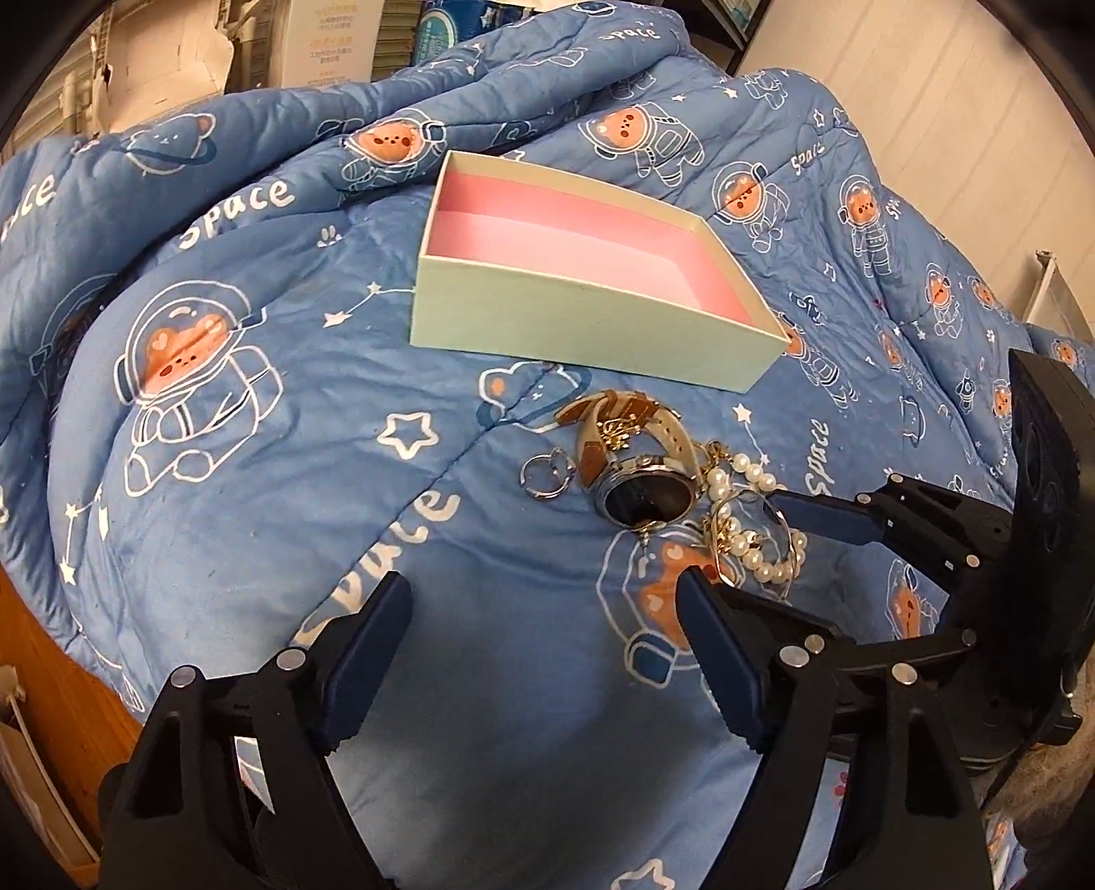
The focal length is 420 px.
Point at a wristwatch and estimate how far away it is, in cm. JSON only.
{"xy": [644, 492], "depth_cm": 15.6}
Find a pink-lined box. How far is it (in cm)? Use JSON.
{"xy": [519, 273], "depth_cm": 15.6}
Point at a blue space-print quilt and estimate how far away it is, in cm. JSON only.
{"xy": [230, 437], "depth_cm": 12.2}
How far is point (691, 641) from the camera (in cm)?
10.1
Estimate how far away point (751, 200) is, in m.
0.330
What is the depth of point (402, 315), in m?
0.186
